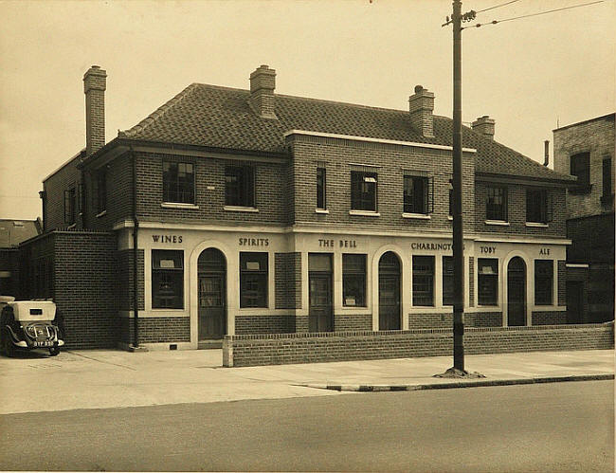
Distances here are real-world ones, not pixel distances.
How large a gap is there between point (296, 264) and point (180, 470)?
17863mm

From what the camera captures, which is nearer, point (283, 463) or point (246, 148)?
point (283, 463)

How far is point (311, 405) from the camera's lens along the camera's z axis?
12.6 meters

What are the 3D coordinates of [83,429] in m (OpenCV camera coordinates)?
(-2.98, 2.57, 10.21)

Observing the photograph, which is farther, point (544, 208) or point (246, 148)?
point (544, 208)

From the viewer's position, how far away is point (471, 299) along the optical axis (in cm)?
2925

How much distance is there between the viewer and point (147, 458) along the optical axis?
845cm

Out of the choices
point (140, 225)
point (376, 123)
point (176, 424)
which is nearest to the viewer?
point (176, 424)

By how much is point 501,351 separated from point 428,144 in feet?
29.4

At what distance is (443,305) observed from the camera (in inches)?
1122

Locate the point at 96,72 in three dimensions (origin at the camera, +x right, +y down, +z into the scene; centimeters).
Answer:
(-762, -590, 2762)

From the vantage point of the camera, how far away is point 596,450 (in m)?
8.93

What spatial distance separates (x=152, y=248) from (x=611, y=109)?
1594 cm

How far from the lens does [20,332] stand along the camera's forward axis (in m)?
20.5

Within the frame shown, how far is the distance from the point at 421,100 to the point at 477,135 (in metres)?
4.30

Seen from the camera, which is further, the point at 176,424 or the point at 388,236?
the point at 388,236

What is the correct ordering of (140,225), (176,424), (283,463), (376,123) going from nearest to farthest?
(283,463) → (176,424) → (140,225) → (376,123)

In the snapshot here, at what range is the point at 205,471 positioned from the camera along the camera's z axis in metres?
7.95

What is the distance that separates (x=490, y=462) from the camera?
8.38m

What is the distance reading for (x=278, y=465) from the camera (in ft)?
26.6

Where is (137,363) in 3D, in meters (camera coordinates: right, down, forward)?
(-4.40, 3.28, 19.86)

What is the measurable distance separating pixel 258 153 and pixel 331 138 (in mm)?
2626

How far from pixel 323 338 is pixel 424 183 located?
10.5 m
